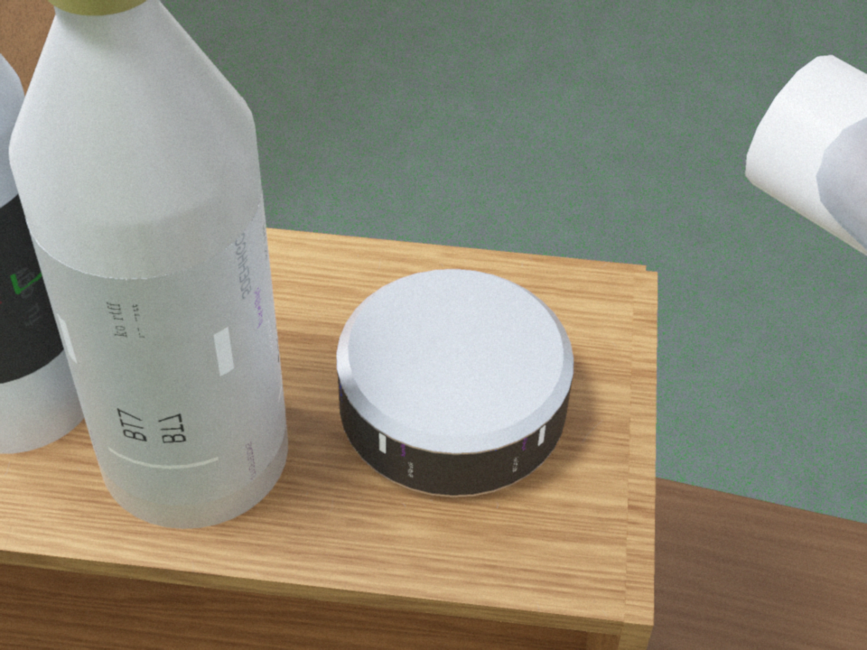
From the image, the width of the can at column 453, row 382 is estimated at 8.2 cm.
